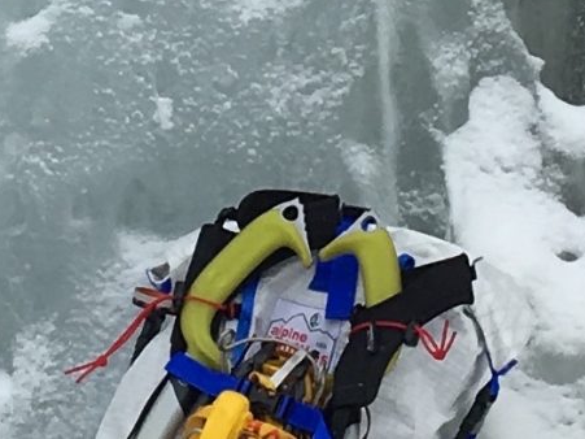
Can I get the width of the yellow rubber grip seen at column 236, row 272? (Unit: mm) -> 32
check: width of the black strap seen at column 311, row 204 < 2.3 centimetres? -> no
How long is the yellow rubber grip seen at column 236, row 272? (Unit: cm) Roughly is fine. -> 17
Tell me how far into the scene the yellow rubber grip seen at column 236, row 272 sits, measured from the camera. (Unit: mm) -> 1690
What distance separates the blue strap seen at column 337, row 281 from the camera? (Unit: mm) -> 1690
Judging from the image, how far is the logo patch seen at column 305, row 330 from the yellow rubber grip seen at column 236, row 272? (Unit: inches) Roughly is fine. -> 3
